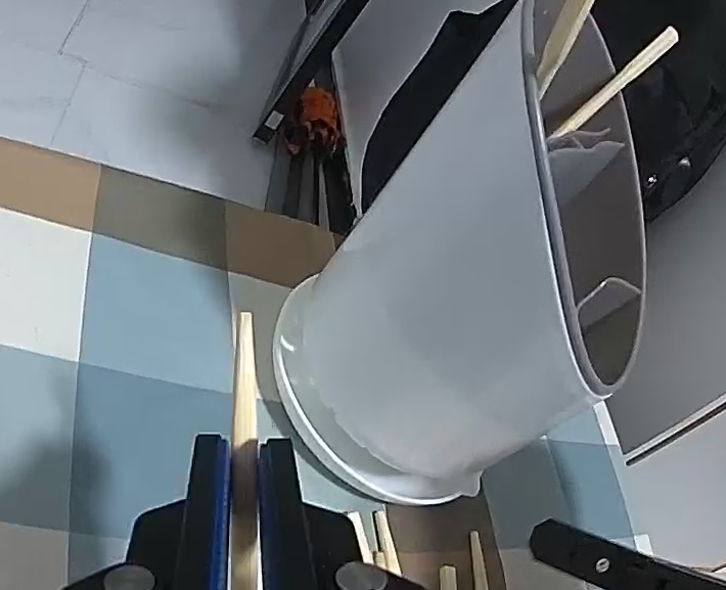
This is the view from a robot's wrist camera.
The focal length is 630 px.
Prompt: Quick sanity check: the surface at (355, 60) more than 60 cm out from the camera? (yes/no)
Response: yes

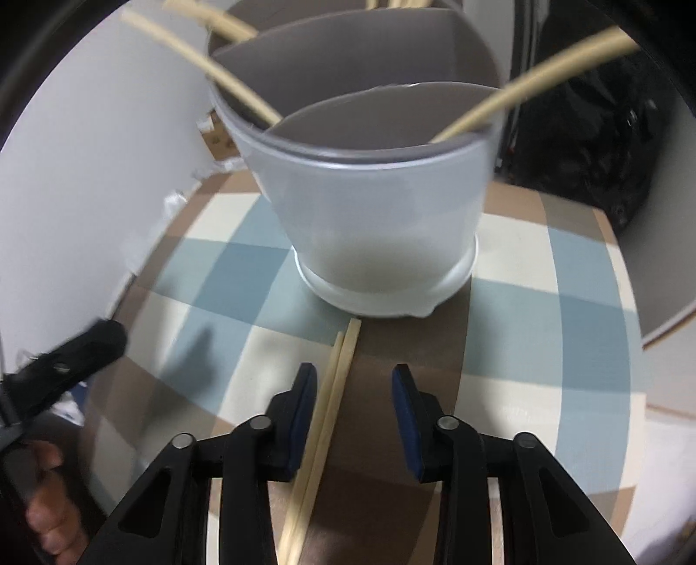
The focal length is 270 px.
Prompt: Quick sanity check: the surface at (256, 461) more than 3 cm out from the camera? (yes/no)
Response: yes

